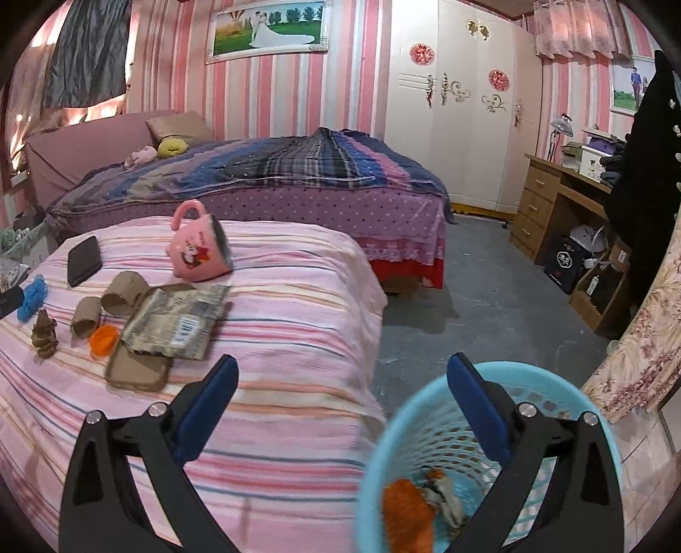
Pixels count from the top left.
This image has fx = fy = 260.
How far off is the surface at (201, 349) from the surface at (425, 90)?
234.0 centimeters
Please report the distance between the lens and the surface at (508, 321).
101.1 centimeters
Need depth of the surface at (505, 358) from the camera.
83.2 centimeters
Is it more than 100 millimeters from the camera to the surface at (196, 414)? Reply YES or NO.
NO
